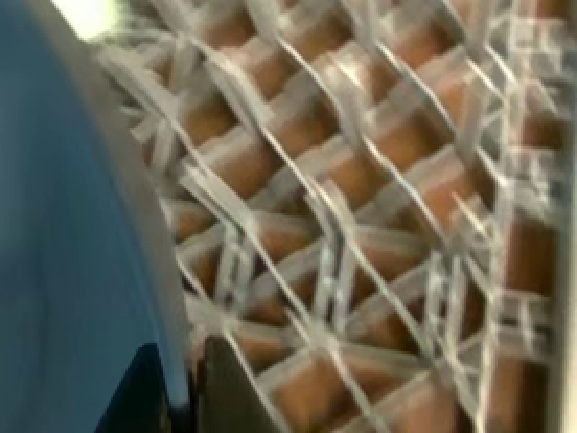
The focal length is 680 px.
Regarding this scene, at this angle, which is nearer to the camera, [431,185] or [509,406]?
[509,406]

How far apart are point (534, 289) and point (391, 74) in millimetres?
122

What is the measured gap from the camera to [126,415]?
7.5 cm

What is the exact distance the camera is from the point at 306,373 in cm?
33.3

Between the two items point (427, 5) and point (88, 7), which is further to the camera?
point (427, 5)

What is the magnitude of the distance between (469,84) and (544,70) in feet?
0.111

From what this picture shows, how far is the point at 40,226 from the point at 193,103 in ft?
0.826

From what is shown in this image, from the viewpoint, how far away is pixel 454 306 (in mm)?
328

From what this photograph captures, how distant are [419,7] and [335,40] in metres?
0.046

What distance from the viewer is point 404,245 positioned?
0.336 meters

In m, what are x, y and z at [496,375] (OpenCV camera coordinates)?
(0.087, 0.067, 0.320)

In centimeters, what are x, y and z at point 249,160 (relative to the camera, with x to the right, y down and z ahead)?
(-2.1, -3.0, 35.5)

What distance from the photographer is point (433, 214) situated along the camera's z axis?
1.110ft

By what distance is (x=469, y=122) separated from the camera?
1.139ft

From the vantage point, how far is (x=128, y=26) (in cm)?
38.2

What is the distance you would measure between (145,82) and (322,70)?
98mm

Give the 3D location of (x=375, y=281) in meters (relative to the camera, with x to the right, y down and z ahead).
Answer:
(0.038, 0.029, 0.334)

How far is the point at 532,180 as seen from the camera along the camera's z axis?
0.335 meters

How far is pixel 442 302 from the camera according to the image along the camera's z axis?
32.8 cm

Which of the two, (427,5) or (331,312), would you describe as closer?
(331,312)

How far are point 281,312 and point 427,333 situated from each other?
67 mm
